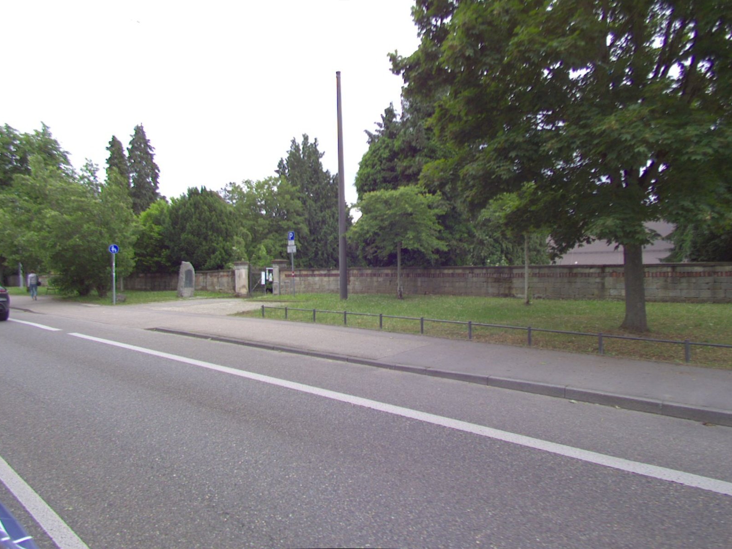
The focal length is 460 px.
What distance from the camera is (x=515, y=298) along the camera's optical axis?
1636 cm

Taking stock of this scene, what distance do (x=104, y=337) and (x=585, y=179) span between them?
34.9ft

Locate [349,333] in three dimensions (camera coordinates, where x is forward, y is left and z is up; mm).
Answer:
(10096, 376, -1266)

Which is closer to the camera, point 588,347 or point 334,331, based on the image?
point 588,347

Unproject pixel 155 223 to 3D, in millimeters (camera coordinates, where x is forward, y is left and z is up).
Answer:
(31530, 14847, 3527)

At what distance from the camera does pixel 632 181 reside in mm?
9340

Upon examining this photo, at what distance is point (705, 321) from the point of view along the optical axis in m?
10.8

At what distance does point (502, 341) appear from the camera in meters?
8.63

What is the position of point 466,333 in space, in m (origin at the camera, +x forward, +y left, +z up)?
(10.04, -2.18, -1.25)

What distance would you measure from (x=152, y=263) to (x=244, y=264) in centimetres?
826

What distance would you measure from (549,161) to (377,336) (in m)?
4.88

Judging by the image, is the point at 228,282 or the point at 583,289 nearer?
the point at 583,289

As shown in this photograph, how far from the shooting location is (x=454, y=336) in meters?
9.24

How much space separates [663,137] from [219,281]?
85.1ft

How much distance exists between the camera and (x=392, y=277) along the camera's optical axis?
21394mm

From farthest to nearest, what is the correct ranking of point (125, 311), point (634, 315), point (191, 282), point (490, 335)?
1. point (191, 282)
2. point (125, 311)
3. point (634, 315)
4. point (490, 335)

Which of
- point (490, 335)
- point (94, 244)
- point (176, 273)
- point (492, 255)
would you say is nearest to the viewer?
point (490, 335)

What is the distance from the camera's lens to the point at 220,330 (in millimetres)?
10580

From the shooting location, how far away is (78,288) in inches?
1027

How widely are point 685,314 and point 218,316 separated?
494 inches

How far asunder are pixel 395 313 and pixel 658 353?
7304mm

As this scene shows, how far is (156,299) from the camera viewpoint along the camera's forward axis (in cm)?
2330

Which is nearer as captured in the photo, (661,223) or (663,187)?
(661,223)
